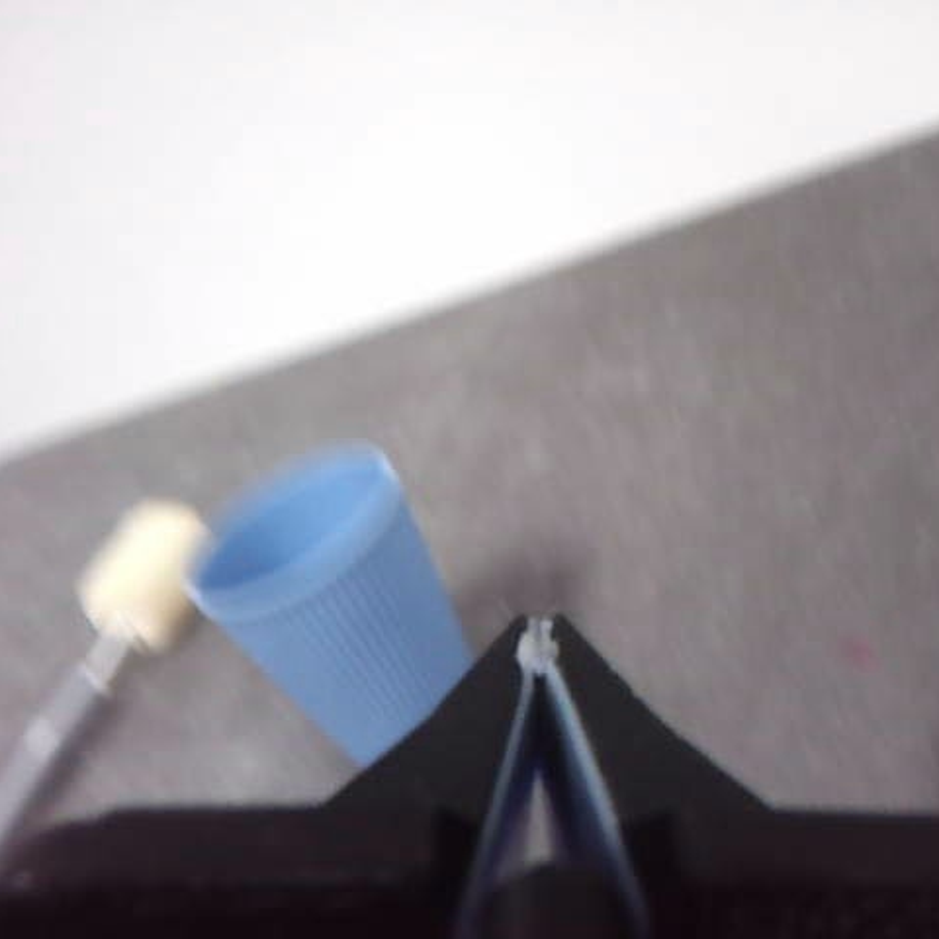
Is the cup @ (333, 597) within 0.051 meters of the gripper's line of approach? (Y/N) N.
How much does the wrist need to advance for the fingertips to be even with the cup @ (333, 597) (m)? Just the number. 0.140
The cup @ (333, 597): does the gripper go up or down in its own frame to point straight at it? down
